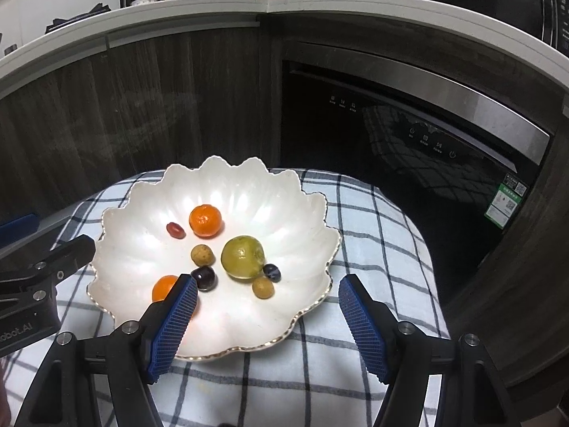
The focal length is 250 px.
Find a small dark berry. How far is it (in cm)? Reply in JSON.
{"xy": [271, 271], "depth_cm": 26.3}
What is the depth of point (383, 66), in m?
0.346
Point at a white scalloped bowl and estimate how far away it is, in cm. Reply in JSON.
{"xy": [297, 214], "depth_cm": 31.6}
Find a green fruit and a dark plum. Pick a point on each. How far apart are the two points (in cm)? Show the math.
Green fruit: at (243, 257), depth ≈ 25.4 cm
Dark plum: at (204, 277), depth ≈ 25.7 cm
Offset in the image plane ≈ 4.9 cm
Depth offset = 25.7 − 25.4 = 0.3 cm
Distance = √(offset in the image plane² + depth offset²) = √(4.9² + 0.3²) = 4.9 cm
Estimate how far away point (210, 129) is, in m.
0.595
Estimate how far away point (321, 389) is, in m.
0.184
